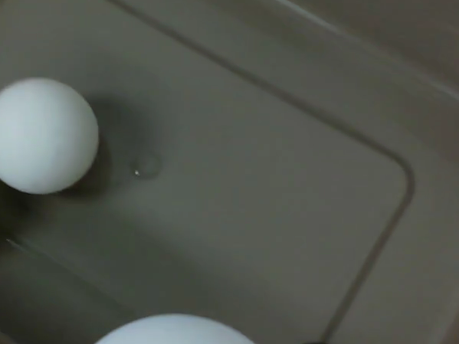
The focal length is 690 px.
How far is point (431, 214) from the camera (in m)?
0.250
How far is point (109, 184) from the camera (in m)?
0.258
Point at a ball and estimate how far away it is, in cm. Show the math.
Position in the image: (37, 119)
Edge pixels: (39, 78), (39, 194)
Size in the image = 194 - 78 = 116 px
True size ~ 3.9 cm
Distance from the camera = focal length * true size / size in the image = 690 * 3.9 / 116 = 23.2 cm
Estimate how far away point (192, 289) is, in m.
0.248
